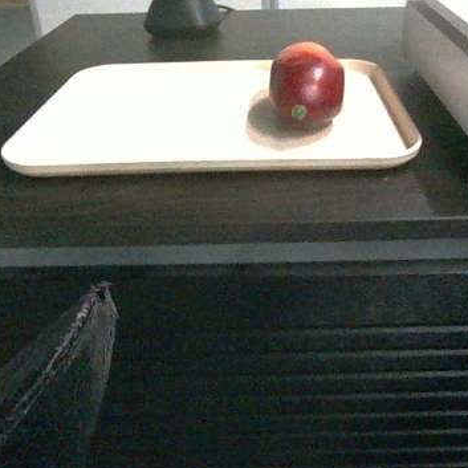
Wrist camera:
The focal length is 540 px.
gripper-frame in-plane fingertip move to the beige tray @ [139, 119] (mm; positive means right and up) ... (-129, -111)
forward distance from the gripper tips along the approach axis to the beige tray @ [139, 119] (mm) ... 350
